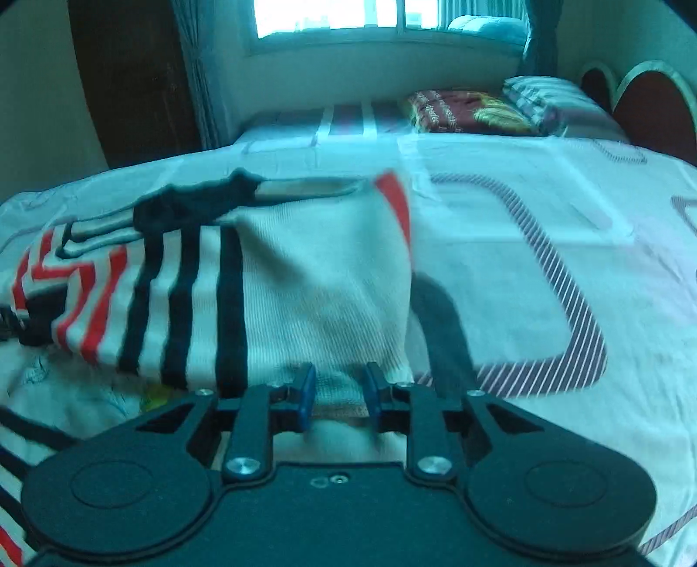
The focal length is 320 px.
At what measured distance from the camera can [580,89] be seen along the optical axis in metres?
1.052

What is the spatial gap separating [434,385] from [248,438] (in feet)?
0.413

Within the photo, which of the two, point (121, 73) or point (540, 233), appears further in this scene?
point (121, 73)

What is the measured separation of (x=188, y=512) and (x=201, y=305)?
18.4cm

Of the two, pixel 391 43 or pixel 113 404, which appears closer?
pixel 113 404

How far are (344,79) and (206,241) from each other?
1701 mm

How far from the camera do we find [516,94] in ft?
3.943

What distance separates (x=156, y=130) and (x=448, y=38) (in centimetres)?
185.2

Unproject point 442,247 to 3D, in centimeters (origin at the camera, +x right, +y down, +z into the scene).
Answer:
(8.0, -3.9, 24.8)

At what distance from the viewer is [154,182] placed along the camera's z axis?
394 mm

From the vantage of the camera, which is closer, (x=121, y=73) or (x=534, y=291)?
(x=534, y=291)

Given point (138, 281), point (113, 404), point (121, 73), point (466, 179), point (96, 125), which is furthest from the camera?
point (96, 125)

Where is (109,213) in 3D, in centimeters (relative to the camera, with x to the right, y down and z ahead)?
(-30.9, -11.1, 33.8)

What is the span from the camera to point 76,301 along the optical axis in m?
0.216

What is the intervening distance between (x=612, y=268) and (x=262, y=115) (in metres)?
1.797

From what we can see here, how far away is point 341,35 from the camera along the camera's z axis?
1.327 m

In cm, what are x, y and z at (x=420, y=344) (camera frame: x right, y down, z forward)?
(4.7, 2.9, 18.9)

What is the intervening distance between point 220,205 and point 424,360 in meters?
0.256

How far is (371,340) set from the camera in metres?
0.176

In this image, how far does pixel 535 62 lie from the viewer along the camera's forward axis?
4.003 feet

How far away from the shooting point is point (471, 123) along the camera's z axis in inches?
40.31

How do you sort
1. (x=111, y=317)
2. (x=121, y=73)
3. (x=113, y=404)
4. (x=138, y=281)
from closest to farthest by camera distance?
1. (x=113, y=404)
2. (x=111, y=317)
3. (x=138, y=281)
4. (x=121, y=73)

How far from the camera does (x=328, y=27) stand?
1.304 m
